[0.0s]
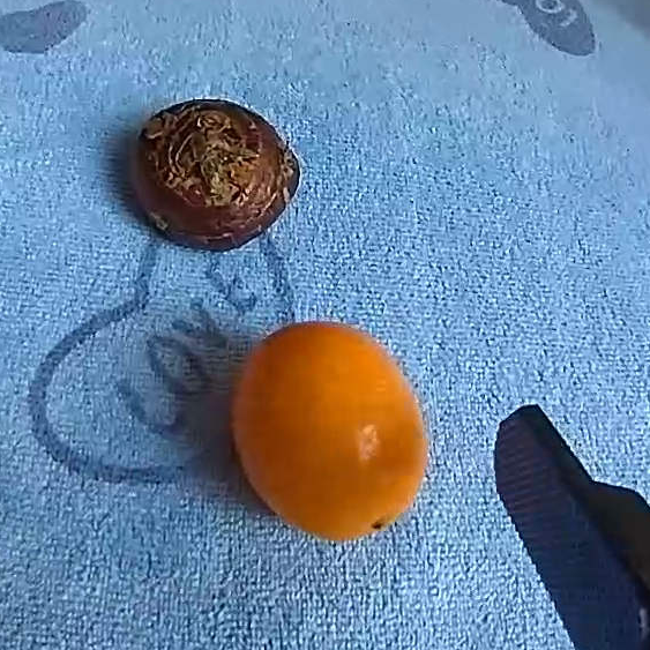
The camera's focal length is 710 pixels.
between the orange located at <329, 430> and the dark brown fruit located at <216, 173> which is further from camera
dark brown fruit
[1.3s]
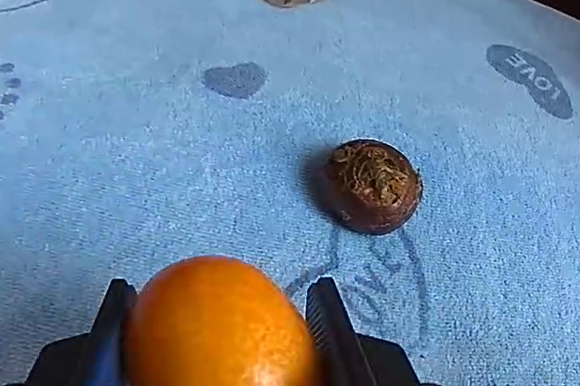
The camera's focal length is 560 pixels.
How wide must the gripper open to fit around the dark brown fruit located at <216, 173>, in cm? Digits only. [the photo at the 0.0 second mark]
4.3
